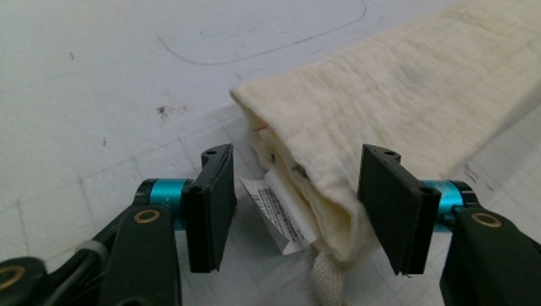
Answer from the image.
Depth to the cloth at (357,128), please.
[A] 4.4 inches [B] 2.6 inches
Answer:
[A] 4.4 inches
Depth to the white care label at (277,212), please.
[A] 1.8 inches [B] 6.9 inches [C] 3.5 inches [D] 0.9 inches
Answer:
[C] 3.5 inches
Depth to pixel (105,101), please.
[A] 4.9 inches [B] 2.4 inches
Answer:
[A] 4.9 inches
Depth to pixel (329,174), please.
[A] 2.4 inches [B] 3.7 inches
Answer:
[B] 3.7 inches
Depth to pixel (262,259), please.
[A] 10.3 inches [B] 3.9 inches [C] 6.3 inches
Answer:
[B] 3.9 inches
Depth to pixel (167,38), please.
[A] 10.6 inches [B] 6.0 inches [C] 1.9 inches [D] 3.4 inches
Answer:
[B] 6.0 inches
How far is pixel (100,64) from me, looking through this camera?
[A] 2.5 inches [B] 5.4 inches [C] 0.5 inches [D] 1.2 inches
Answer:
[B] 5.4 inches
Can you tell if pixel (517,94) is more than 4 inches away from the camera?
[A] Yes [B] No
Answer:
[A] Yes
